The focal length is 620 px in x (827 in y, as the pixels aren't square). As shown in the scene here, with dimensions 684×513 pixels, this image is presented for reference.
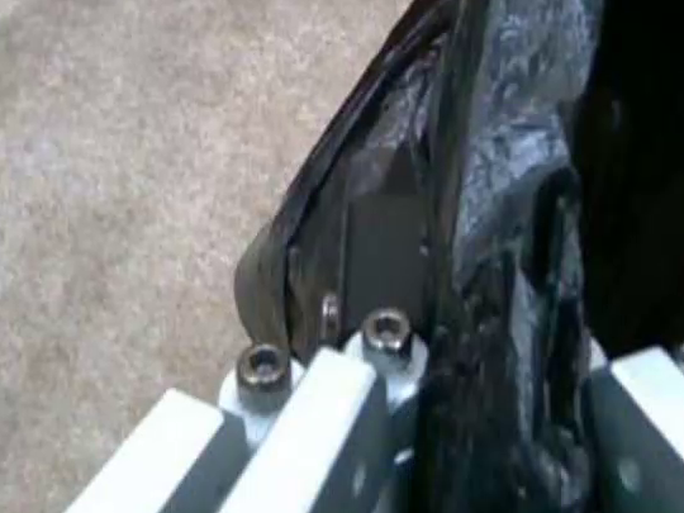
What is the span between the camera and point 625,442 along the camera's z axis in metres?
0.09

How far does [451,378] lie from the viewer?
0.09 metres

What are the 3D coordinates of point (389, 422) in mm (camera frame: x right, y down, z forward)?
(7, 19, 95)

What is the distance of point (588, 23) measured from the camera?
91mm

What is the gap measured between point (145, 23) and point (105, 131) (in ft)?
0.33

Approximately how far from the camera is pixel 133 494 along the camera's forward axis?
0.08 m

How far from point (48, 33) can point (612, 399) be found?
518 mm

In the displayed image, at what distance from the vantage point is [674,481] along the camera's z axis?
75 mm

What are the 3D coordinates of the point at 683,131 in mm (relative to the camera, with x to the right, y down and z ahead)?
(115, -32, 200)

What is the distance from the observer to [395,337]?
0.327 feet

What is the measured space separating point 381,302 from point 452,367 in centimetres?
2.0

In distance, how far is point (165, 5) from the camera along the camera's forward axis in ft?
1.79

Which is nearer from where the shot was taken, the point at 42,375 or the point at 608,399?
the point at 608,399

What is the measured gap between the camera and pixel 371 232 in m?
0.12

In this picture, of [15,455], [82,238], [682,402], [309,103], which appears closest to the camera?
[682,402]

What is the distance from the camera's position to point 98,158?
454 mm

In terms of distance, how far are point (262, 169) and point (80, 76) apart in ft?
0.50

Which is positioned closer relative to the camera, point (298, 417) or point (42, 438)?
point (298, 417)

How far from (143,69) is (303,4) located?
165mm

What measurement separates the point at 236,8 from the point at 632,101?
1.440ft

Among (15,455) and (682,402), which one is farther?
(15,455)

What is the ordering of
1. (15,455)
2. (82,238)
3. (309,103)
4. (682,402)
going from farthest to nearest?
(309,103) → (82,238) → (15,455) → (682,402)

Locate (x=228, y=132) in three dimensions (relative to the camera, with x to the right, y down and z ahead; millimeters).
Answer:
(-90, -75, 493)
